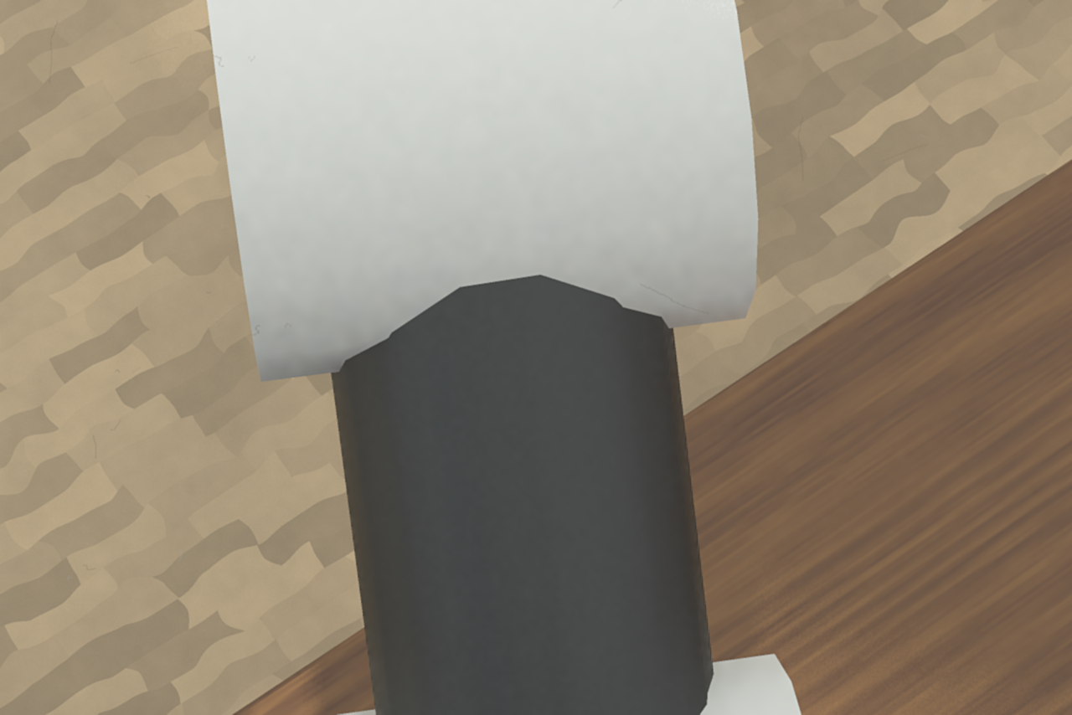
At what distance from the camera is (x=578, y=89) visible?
0.505 meters

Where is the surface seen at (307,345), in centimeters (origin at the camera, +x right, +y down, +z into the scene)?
(-3.9, -0.2, 52.1)

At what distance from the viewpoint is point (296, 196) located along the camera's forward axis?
19.78 inches

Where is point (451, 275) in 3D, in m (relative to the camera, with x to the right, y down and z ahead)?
(-0.014, -0.014, 0.513)

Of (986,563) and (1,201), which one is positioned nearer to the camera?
(986,563)

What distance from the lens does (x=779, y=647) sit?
768 millimetres

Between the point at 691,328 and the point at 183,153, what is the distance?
30.8cm

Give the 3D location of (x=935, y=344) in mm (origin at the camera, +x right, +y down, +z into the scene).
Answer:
(106, -3, 809)

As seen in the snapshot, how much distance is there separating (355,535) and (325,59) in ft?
0.304

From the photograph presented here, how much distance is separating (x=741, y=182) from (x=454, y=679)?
0.099m

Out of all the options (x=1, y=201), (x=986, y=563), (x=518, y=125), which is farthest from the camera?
(x=1, y=201)

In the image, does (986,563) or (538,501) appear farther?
(986,563)

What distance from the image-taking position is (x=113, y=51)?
1.773 metres

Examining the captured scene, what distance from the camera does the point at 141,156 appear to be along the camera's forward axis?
1739 mm

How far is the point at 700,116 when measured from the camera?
1.659 feet

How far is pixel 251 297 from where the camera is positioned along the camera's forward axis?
51.0 cm

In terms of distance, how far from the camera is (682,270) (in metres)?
0.521

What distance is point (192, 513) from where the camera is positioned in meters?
1.631

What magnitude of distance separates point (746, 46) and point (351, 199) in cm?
128.9

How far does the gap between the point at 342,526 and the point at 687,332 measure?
22.1cm

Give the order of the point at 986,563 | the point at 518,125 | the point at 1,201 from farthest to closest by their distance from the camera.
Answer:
the point at 1,201
the point at 986,563
the point at 518,125

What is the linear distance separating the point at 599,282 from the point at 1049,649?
28.8 cm

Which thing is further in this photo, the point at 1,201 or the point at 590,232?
the point at 1,201
